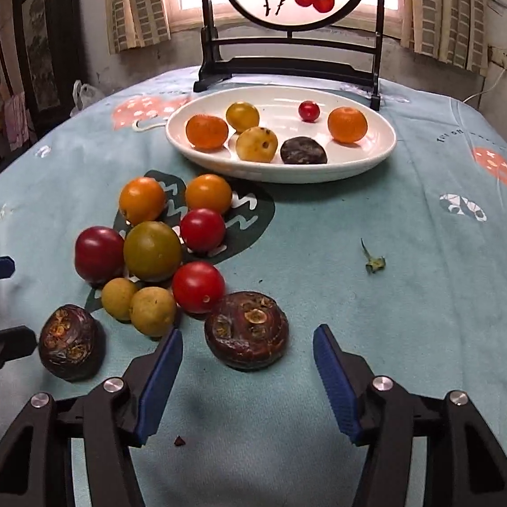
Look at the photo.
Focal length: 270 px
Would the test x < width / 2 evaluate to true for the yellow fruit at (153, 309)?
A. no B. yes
B. yes
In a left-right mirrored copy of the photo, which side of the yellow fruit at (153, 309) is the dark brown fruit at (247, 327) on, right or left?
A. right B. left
B. left
